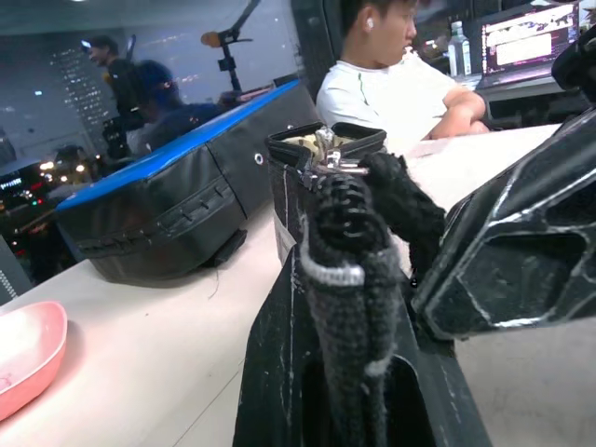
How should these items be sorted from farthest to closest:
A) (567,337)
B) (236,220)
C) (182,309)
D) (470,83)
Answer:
1. (470,83)
2. (236,220)
3. (182,309)
4. (567,337)

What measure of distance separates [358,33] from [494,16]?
0.580 meters

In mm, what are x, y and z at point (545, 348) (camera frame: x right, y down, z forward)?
(130, 66, 193)

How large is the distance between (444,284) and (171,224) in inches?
13.66

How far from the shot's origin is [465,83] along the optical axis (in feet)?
3.924

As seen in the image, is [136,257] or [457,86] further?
[457,86]

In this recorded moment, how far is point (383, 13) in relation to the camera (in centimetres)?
82.3

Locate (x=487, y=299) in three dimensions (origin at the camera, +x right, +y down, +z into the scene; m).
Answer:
(0.032, 0.013, 0.062)

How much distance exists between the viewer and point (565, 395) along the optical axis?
0.169 m

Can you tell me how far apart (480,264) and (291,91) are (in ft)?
1.729

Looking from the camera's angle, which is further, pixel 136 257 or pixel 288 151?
pixel 136 257

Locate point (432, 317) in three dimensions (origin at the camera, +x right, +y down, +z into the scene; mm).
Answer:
(23, 16, 63)

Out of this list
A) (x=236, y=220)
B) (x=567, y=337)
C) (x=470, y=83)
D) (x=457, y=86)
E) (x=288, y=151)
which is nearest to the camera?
(x=288, y=151)

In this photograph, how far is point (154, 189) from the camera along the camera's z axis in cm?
35.9

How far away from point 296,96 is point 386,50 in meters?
0.429

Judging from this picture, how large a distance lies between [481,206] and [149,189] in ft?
1.131

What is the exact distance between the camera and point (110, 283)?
0.481 meters

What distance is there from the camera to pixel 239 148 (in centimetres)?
43.7

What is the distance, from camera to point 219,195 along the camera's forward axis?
15.99 inches

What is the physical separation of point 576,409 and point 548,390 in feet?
0.040

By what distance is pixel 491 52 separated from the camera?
1.179 m

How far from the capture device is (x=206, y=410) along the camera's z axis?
0.232 meters

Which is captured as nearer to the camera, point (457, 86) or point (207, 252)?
point (207, 252)
